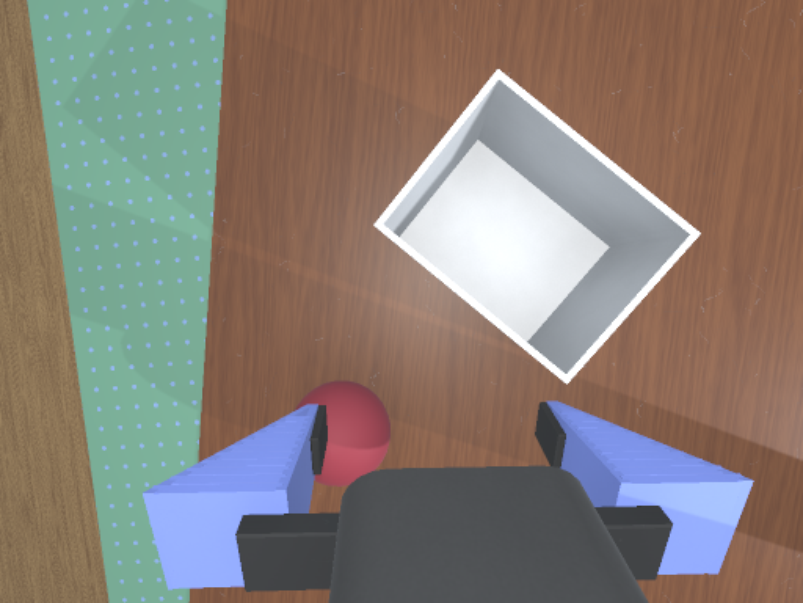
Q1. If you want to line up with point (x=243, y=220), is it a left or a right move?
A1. left

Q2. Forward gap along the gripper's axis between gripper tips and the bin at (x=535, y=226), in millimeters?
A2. 128

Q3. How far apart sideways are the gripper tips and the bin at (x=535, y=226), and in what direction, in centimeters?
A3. right: 7.3

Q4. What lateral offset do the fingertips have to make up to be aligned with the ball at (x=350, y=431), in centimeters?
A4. left: 3.4

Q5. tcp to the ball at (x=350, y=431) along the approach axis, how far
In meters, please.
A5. 0.059

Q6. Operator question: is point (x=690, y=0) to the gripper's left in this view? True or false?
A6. false

